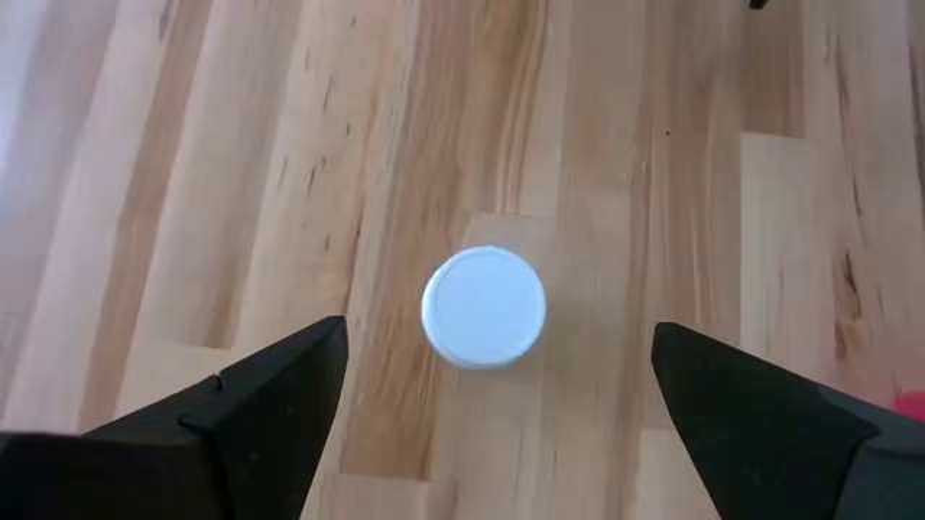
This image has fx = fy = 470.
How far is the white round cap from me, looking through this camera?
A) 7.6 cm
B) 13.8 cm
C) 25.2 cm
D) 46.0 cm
B)
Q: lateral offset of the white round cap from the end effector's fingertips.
Left 0.5 cm.
